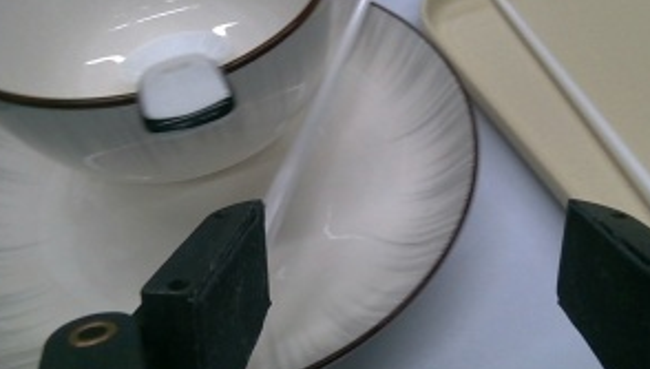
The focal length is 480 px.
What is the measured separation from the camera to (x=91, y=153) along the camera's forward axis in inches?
5.15

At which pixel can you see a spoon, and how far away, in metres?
[182, 89], 0.095 metres

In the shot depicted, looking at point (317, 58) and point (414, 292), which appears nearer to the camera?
point (414, 292)

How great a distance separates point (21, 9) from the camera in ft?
0.538

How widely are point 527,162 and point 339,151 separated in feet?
0.244

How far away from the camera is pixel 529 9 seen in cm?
23.9

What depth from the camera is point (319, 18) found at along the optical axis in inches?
5.37

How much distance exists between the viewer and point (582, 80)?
20.7cm

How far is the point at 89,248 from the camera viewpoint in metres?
0.168

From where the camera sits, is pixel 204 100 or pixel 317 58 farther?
pixel 317 58

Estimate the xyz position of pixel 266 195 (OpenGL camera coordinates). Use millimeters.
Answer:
(-21, -4, -176)

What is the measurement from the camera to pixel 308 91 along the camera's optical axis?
0.504 feet

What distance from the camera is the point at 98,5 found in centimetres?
18.3

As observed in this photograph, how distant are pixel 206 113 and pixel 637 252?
7.7 centimetres

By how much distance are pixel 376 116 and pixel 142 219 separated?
96 millimetres

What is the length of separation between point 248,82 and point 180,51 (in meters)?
0.082

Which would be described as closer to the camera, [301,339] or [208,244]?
[208,244]

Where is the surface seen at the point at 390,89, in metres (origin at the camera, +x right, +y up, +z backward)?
(0.027, 0.039, -0.196)
